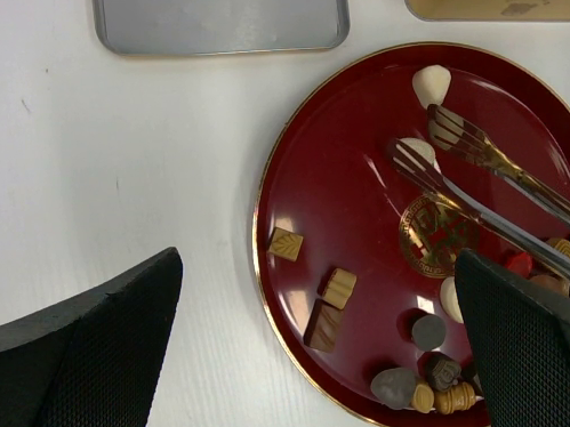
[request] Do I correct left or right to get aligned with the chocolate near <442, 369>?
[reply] right
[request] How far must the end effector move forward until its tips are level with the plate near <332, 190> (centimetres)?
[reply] 15 centimetres
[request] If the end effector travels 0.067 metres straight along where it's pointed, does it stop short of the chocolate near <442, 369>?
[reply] no
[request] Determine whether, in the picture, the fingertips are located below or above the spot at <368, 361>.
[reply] above
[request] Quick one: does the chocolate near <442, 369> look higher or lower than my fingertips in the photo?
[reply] lower
